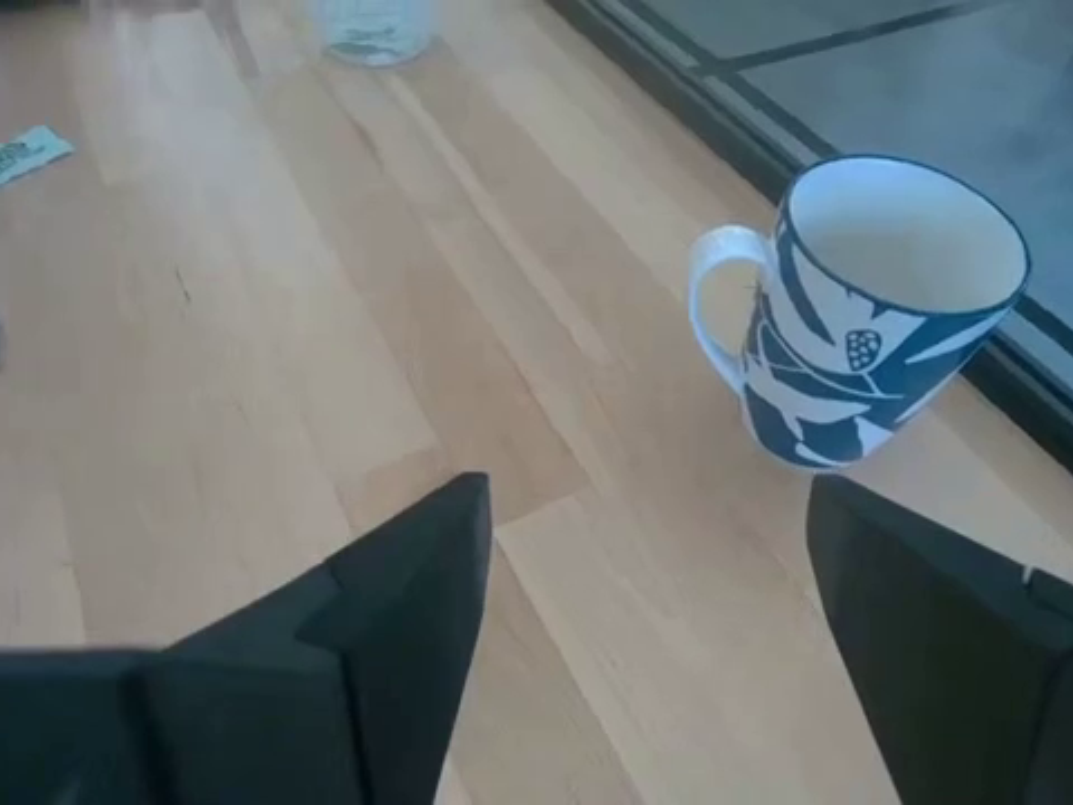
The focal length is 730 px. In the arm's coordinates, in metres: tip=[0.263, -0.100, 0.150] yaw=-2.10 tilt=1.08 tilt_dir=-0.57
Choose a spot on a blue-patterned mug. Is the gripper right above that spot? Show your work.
Blue-patterned mug: pixel (890, 258)
Going straight down, the gripper lands at: (581, 796)
Gap right in the image: about 0.121 m
Gap up in the image: about 0.182 m
Image right, in the arm's axes = (cos(yaw), sin(yaw)) = (cos(-2.10), sin(-2.10)) = (-0.505, -0.863)
Image up, in the arm's axes = (-sin(yaw), cos(yaw)) = (0.863, -0.505)
Move = gap right * image right + gap up * image up = 0.121 * (-0.505, -0.863) + 0.182 * (0.863, -0.505) = (0.096, -0.196) m
New position = tip + move = (0.263, -0.100) + (0.096, -0.196) = (0.359, -0.296) m
Length of the move = sqrt(0.096^2 + (-0.196)^2) = 0.218 m
Lined up (within 0.02 m)? 0.218 >= 0.02, so no
